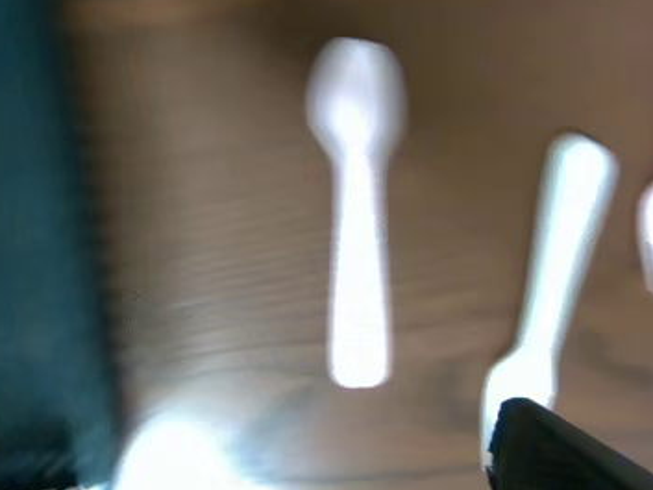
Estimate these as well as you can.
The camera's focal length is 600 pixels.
Less than 550 millimetres between the lens and the surface at (531, 304)? Return JSON. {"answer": true}
what depth is the white spoon @ (356, 204) at
I need it in millimetres. Roughly is fine. Return JSON. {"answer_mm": 292}
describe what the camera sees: A blurry close view of white utensils, including a spoon, on a brown wood-look surface, with a dark teal area along the left and a black gripper tip at the lower right.
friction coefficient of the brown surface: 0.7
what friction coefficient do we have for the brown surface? The brown surface's friction coefficient is 0.7.
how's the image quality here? It's blurry, with a blown-out bright glare at the bottom left.
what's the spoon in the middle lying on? It's lying on a brown wood-look surface.
